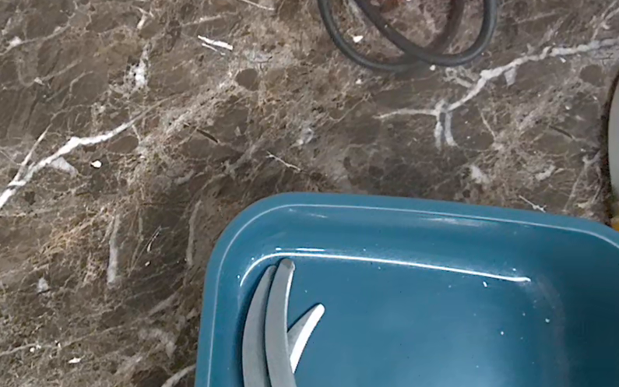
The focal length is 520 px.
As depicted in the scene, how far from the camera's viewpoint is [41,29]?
1.118 feet

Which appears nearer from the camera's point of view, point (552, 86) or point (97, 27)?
point (97, 27)

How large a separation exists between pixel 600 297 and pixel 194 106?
10.59 inches

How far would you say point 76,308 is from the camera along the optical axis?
318mm

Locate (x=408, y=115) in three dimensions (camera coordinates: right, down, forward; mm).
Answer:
(65, -52, 394)

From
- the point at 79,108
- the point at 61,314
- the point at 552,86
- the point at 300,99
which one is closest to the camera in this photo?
the point at 61,314

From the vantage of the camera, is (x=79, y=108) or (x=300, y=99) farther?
(x=300, y=99)

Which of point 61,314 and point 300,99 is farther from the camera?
point 300,99

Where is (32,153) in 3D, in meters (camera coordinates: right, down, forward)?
(-0.190, -0.026, 0.326)

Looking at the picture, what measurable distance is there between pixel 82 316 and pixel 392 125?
24.5 centimetres

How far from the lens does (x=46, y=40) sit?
341 millimetres

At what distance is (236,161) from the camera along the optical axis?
359 mm

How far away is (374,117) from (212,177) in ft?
0.40

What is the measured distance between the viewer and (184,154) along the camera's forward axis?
35.1cm

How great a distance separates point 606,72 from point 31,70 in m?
0.41

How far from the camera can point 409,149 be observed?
0.39 meters

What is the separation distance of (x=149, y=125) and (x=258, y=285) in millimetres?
126

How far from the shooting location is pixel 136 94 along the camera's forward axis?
1.148 ft

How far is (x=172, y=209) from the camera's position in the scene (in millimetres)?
343

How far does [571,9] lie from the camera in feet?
1.44

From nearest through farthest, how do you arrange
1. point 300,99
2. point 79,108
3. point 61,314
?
point 61,314 → point 79,108 → point 300,99

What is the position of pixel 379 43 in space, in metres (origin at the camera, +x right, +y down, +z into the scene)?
(0.047, -0.103, 0.399)

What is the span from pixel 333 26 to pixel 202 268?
171mm
